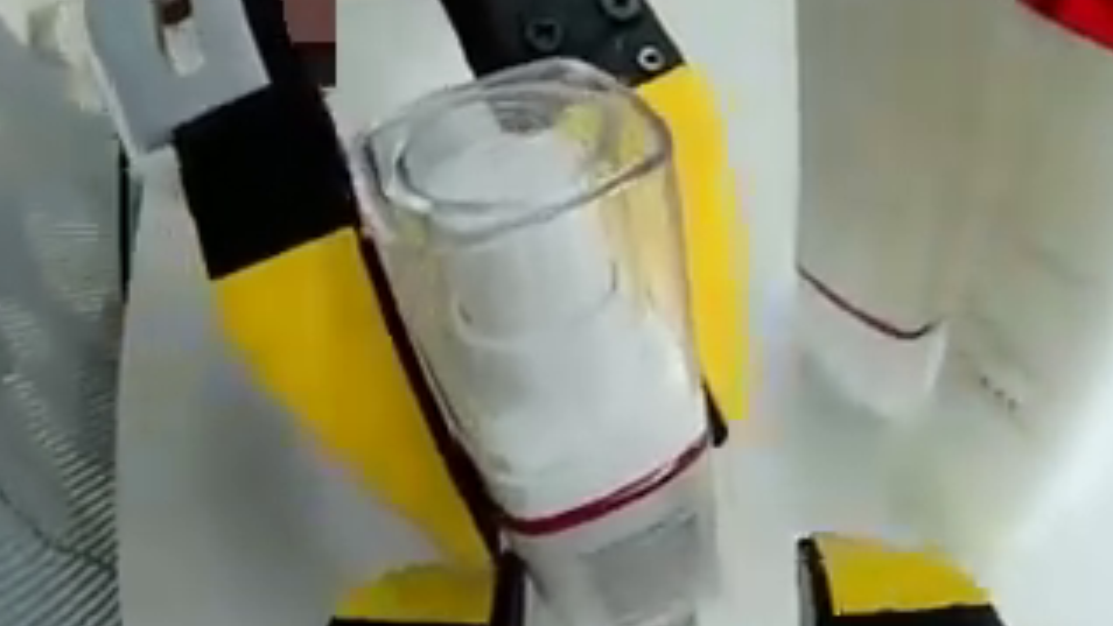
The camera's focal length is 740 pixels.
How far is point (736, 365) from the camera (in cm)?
9.9
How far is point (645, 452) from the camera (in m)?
0.08
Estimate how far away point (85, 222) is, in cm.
30.6
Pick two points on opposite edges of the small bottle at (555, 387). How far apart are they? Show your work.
Physical span ≈ 2.8 cm
Endpoints: (449, 423), (691, 343)
Apparent span = √((691 - 449)² + (423 - 343)²) = 255 px
